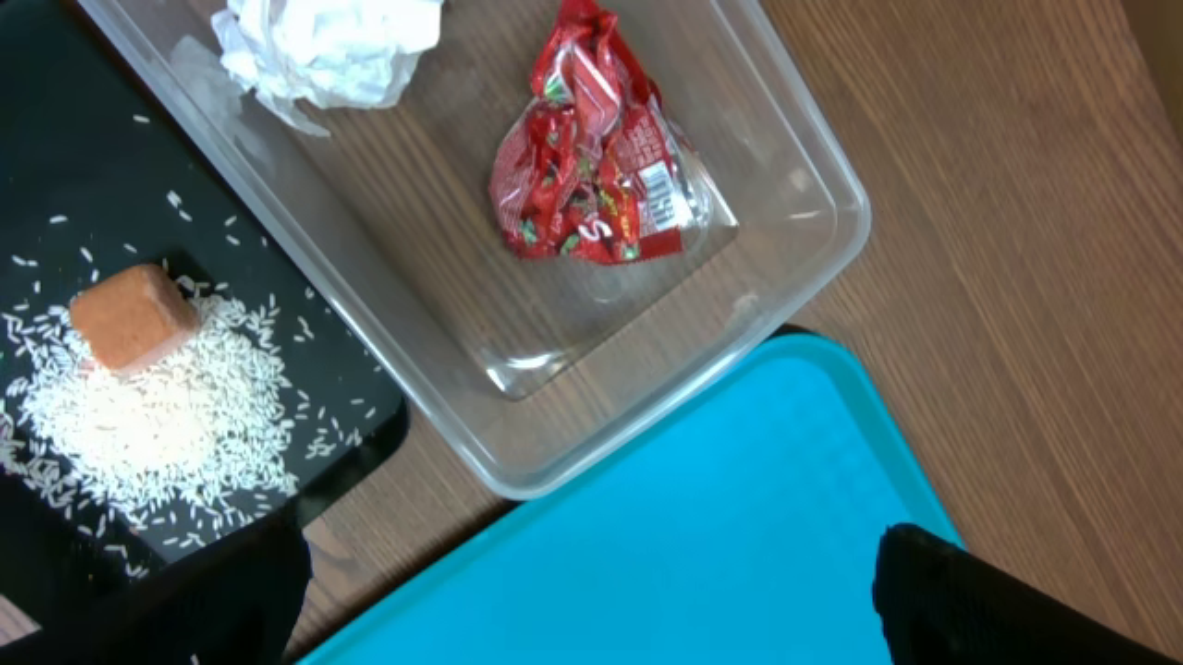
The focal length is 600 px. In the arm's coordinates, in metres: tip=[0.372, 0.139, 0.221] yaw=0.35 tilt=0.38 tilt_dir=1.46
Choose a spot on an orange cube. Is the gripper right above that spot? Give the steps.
Orange cube: at (135, 316)
Where the gripper would land: (515, 349)
Error right in the picture ≈ -0.168 m
Error up in the picture ≈ 0.020 m
Picture right, in the arm's axes = (cos(yaw), sin(yaw)) = (cos(0.35), sin(0.35)) = (0.939, 0.343)
Picture up, in the arm's axes = (-sin(yaw), cos(yaw)) = (-0.343, 0.939)
Move = error right × picture right + error up × picture up = -0.168 × (0.939, 0.343) + 0.020 × (-0.343, 0.939) = (-0.165, -0.039) m
Goal = tip + move = (0.372, 0.139) + (-0.165, -0.039) = (0.207, 0.100) m
Distance to move = √((-0.165)² + (-0.039)²) = 0.170 m
Lined up (within 0.02 m)? 0.170 ≥ 0.02, so no
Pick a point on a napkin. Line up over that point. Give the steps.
Napkin: at (333, 43)
Where the gripper would land: (515, 349)
Error right in the picture ≈ -0.069 m
Error up in the picture ≈ 0.123 m
Picture right, in the arm's axes = (cos(yaw), sin(yaw)) = (cos(0.35), sin(0.35)) = (0.939, 0.343)
Picture up, in the arm's axes = (-sin(yaw), cos(yaw)) = (-0.343, 0.939)
Move = error right × picture right + error up × picture up = -0.069 × (0.939, 0.343) + 0.123 × (-0.343, 0.939) = (-0.107, 0.092) m
Goal = tip + move = (0.372, 0.139) + (-0.107, 0.092) = (0.265, 0.231) m
Distance to move = √((-0.107)² + 0.092²) = 0.141 m
Lined up before moving (within 0.02 m)? 0.141 ≥ 0.02, so no
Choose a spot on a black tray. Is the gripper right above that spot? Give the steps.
Black tray: at (111, 150)
Where the gripper would land: (515, 349)
Error right in the picture ≈ -0.185 m
Error up in the picture ≈ 0.095 m
Picture right, in the arm's axes = (cos(yaw), sin(yaw)) = (cos(0.35), sin(0.35)) = (0.939, 0.343)
Picture up, in the arm's axes = (-sin(yaw), cos(yaw)) = (-0.343, 0.939)
Move = error right × picture right + error up × picture up = -0.185 × (0.939, 0.343) + 0.095 × (-0.343, 0.939) = (-0.206, 0.026) m
Goal = tip + move = (0.372, 0.139) + (-0.206, 0.026) = (0.166, 0.165) m
Distance to move = √((-0.206)² + 0.026²) = 0.208 m
Lined up (within 0.02 m)? 0.208 ≥ 0.02, so no
